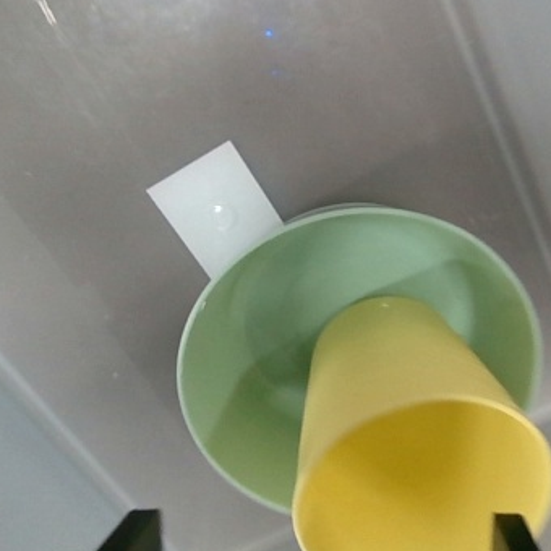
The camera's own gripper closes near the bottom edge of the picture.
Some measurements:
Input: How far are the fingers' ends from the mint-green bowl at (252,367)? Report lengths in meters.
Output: roughly 0.099 m
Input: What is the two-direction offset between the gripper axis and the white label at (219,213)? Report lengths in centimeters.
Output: To line the gripper up with the white label at (219,213) in its own frame, it should move 4.4 cm left and 8.5 cm up.
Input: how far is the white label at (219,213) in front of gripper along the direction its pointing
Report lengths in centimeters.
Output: Estimated 7.2 cm.
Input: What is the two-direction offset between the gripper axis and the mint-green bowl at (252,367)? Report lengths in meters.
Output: The alignment correction needed for the mint-green bowl at (252,367) in the gripper's frame is 0.036 m left and 0.025 m up.
